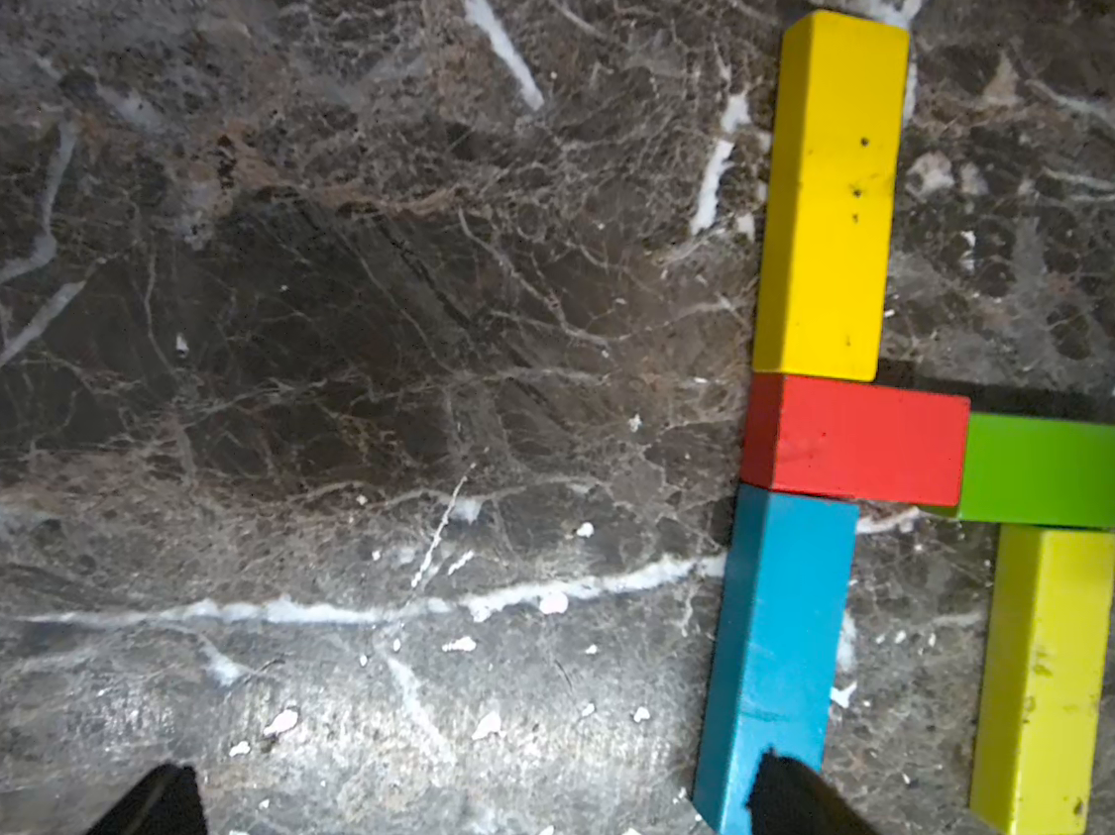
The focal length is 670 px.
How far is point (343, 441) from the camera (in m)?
0.171
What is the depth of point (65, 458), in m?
0.159
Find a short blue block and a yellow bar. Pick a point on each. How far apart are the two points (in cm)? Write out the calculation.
Short blue block: at (790, 559), depth ~ 18.0 cm
Yellow bar: at (842, 54), depth ~ 17.7 cm
Difference in the image plane ~ 12.6 cm
Depth difference = 18.0 - 17.7 = 0.3 cm
Distance = sqrt(difference in the image plane**2 + depth difference**2) = sqrt(12.6**2 + 0.3**2) = 12.6 cm
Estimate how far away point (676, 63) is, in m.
0.183
